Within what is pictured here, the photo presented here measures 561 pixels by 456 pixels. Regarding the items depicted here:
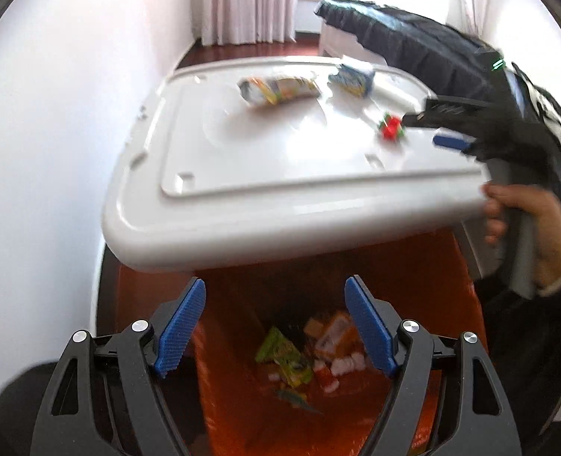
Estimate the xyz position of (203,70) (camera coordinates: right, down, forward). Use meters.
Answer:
(-0.162, -0.334, 0.383)

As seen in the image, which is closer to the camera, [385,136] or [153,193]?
[153,193]

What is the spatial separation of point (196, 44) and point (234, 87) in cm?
179.7

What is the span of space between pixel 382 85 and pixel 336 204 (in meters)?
0.33

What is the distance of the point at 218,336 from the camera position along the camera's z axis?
0.24 m

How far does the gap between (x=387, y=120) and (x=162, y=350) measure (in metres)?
0.36

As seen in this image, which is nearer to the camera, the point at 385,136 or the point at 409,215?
the point at 409,215

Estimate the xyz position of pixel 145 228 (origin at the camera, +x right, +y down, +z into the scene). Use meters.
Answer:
(-0.130, 0.001, 0.193)

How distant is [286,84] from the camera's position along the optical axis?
0.29 meters

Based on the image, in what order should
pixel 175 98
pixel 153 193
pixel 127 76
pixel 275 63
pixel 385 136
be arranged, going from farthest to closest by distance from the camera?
pixel 127 76 → pixel 275 63 → pixel 175 98 → pixel 385 136 → pixel 153 193

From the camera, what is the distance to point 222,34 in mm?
1380

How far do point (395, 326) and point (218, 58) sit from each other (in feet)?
6.06

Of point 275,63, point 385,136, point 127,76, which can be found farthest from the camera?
point 127,76

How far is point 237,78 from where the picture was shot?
0.36 m

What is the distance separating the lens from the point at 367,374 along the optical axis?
401 mm

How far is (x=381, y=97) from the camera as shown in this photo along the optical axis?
0.36 metres

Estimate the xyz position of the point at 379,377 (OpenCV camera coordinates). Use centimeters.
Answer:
(22.3, 33.5, 39.8)

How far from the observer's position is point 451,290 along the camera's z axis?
0.851 feet

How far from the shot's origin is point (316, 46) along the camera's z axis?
61.05 inches

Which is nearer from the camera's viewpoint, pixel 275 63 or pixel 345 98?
pixel 345 98

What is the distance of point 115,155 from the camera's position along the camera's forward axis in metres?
0.53

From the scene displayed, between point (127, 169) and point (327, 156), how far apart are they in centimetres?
24.4

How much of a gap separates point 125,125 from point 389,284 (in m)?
0.86
